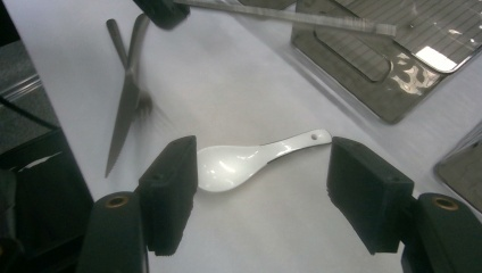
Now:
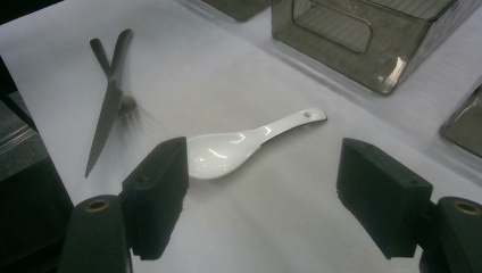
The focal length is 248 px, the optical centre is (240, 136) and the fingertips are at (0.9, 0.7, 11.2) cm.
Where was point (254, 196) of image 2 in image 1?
[255, 210]
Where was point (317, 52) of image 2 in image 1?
[333, 68]
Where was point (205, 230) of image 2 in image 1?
[209, 236]
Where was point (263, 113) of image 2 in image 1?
[273, 129]
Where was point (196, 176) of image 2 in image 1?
[205, 189]
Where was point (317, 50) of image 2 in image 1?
[334, 67]
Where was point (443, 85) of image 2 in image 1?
[449, 120]
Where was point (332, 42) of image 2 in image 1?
[350, 66]
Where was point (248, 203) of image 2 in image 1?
[250, 216]
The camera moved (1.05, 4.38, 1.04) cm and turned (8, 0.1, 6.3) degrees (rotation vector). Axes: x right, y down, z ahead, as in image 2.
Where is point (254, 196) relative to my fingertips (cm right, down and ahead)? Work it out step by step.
Match in image 1: (255, 210)
Lens distortion: small
With the camera's turn undone = (255, 210) rotated by (-8, -0.1, -6.3) degrees = (266, 247)
Disparity in y = 247 − 196 = 51 px
Pixels from centre = 247 − 136 = 111 px
Depth = (focal length × move down − pixels from centre × move ahead) ÷ disparity = (248 × 4.38 − 111 × 1.04) ÷ 51 = (1086.24 − 115.44) ÷ 51 = 970.8 ÷ 51 = 19.0 cm
Right of the camera = (x − centre x) × depth ÷ focal length = (254 − 240) × 19.0 ÷ 248 = 1.1 cm
Down from the camera = (y − centre y) × depth ÷ focal length = (196 − 136) × 19.0 ÷ 248 = 4.6 cm
Offset = (right, down, depth) − fingertips = (1.1, 4.6, 19.0) − (0.9, 0.7, 11.2) = (0.2, 3.9, 7.8) cm
Between the fingers? no
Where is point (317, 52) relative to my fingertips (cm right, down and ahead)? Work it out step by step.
Match in image 1: (333, 68)
Lens distortion: small
With the camera's turn undone = (333, 68) rotated by (-8, -0.1, -6.3) degrees = (324, 95)
Disparity in y = 95 − 52 = 43 px
Pixels from centre = 95 − 136 = -41 px
Depth = (focal length × move down − pixels from centre × move ahead) ÷ disparity = (248 × 4.38 − (-41) × 1.04) ÷ 43 = (1086.24 − (-42.64)) ÷ 43 = 1128.88 ÷ 43 = 26.3 cm
Right of the camera = (x − centre x) × depth ÷ focal length = (317 − 240) × 26.3 ÷ 248 = 8.2 cm
Down from the camera = (y − centre y) × depth ÷ focal length = (52 − 136) × 26.3 ÷ 248 = -8.9 cm
Offset = (right, down, depth) − fingertips = (8.2, -8.9, 26.3) − (0.9, 0.7, 11.2) = (7.3, -9.6, 15.1) cm
Between the fingers? no
